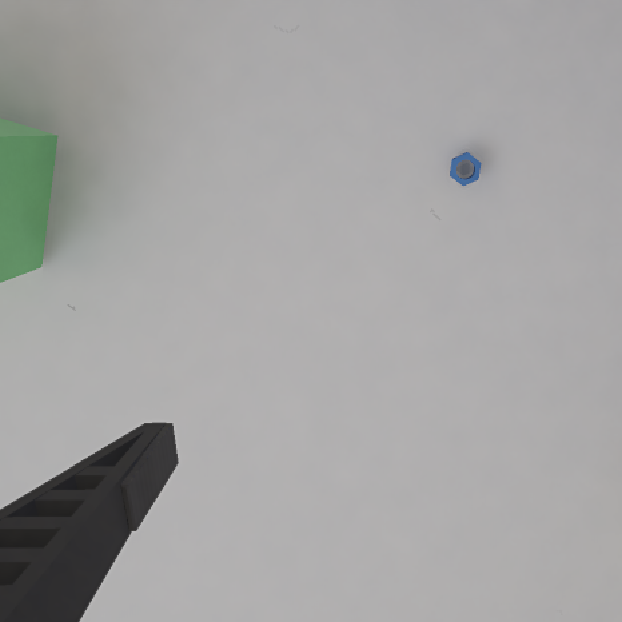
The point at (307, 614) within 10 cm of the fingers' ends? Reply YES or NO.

NO.

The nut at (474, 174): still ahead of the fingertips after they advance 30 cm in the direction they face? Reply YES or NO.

NO.

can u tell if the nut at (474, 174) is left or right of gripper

right

